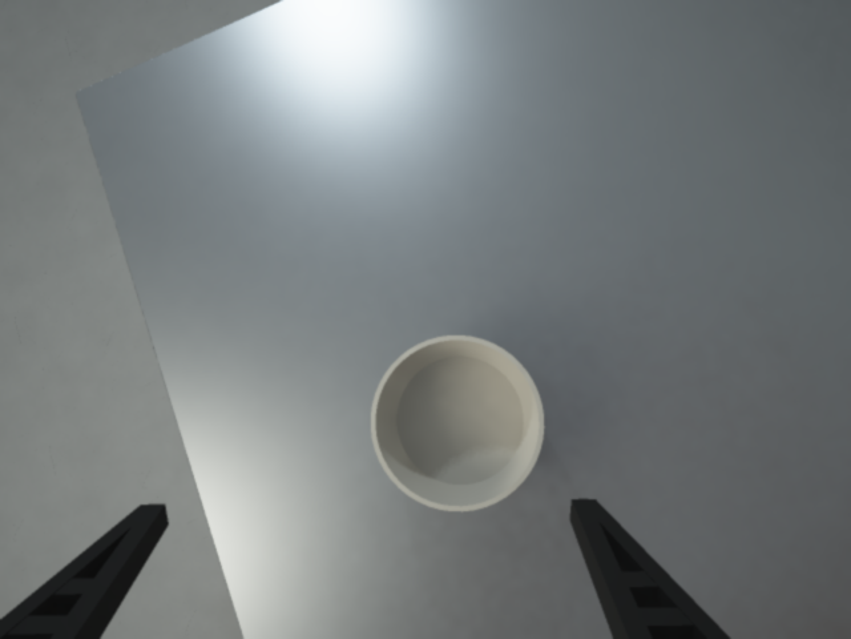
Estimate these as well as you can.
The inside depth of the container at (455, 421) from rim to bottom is 39 millimetres.
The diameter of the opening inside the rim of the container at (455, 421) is 94 millimetres.
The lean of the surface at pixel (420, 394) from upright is 90°.
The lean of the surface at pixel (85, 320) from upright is 90°.
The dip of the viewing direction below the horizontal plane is 80°.
